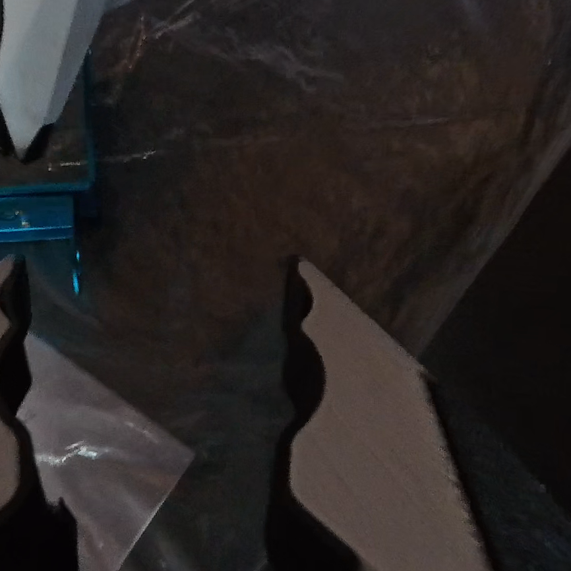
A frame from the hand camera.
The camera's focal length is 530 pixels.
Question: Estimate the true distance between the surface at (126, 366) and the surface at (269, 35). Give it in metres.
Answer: 0.131

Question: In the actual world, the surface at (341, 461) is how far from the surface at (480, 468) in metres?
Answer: 0.020

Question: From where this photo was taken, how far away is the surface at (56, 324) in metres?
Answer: 0.150

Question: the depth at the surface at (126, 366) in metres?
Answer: 0.153

